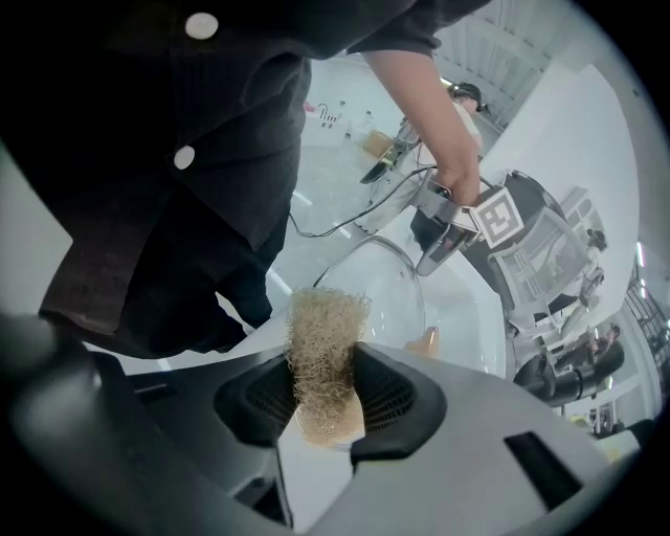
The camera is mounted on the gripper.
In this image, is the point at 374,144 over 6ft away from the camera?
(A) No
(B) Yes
(B)

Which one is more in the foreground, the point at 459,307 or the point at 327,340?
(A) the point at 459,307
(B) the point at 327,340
(B)

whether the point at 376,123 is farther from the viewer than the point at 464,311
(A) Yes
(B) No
(A)

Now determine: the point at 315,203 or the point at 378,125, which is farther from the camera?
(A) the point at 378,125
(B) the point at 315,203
(A)

